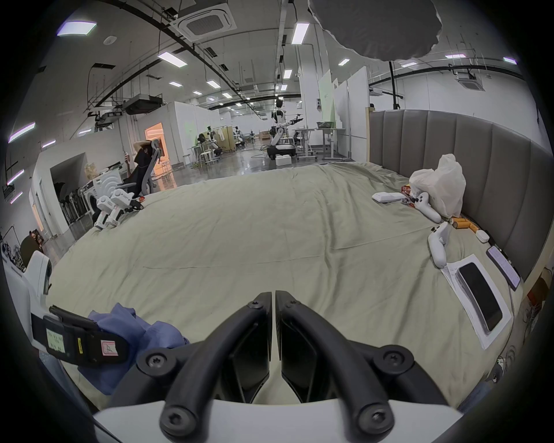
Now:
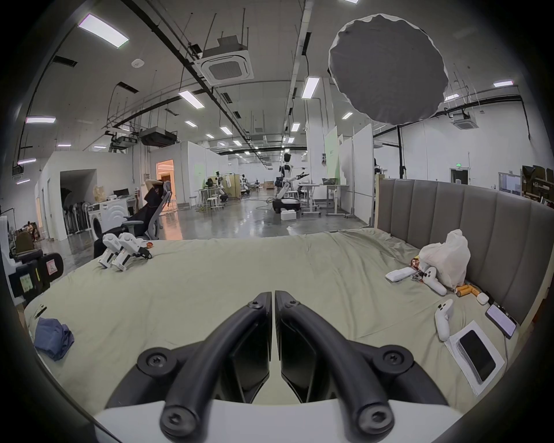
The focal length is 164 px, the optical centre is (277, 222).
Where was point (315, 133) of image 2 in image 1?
[309, 78]
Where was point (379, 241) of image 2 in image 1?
[369, 170]
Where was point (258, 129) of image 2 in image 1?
[248, 79]
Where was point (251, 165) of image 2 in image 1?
[244, 117]
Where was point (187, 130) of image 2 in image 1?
[172, 91]
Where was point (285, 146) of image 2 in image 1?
[278, 95]
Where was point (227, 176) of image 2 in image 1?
[220, 129]
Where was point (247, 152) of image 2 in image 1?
[238, 104]
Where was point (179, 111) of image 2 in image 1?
[161, 74]
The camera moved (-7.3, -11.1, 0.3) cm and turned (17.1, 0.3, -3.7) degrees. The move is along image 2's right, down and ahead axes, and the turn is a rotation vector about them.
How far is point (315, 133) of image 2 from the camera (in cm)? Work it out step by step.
Match in image 1: (309, 78)
Lens distortion: too large to triangulate
Depth by eye ≈ 539.6 cm
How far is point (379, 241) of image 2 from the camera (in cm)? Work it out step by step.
Match in image 1: (369, 170)
Lens distortion: too large to triangulate
Depth by eye ≈ 74.7 cm
